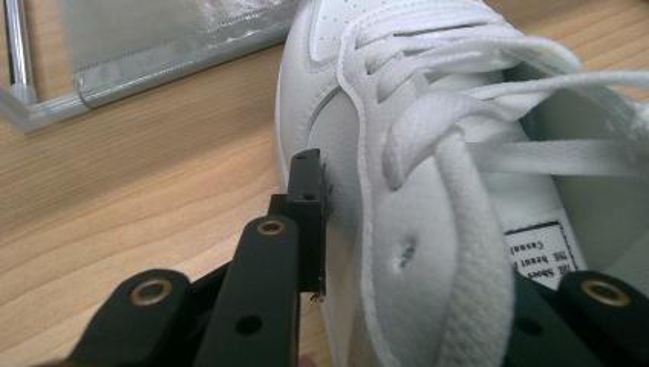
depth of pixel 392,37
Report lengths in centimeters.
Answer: I'd say 9.6 cm.
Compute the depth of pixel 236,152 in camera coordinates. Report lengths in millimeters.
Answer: That's 170 mm.
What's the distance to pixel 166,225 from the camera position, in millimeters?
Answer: Approximately 153 mm.
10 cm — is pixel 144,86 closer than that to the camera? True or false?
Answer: false
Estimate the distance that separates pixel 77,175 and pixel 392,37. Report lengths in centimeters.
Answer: It's about 16.2 cm.
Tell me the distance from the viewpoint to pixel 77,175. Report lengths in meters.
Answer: Maybe 0.164 m.
